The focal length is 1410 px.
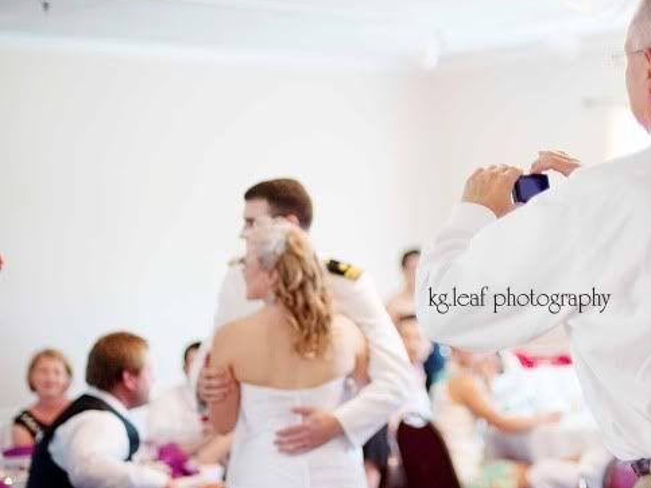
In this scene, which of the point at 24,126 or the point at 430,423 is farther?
the point at 24,126

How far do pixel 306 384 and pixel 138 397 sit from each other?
887 millimetres

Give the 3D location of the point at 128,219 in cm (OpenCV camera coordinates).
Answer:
(-113, -14, 822)

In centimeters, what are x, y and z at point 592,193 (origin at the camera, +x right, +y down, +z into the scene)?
(40, -8, 210)

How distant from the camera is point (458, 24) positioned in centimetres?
851

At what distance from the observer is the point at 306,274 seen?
397 centimetres

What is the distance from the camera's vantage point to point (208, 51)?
28.3ft

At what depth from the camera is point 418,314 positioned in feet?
7.32

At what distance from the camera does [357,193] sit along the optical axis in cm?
962

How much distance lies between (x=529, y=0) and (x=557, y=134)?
79.2 inches

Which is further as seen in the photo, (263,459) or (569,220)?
(263,459)

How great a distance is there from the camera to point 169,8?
24.1 feet

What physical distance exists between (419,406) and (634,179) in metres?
4.24

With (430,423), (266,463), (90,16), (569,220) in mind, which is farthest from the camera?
(90,16)

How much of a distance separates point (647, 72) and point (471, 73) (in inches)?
314

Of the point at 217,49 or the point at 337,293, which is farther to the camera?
the point at 217,49

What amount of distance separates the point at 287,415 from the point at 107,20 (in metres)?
4.06

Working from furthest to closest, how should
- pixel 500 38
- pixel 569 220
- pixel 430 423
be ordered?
pixel 500 38
pixel 430 423
pixel 569 220

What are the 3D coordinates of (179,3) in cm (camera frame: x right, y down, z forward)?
(-74, -122, 724)

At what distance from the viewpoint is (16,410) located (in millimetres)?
7408

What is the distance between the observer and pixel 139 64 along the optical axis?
832cm

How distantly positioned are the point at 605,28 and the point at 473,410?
11.3 feet

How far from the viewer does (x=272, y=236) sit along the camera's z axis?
158 inches
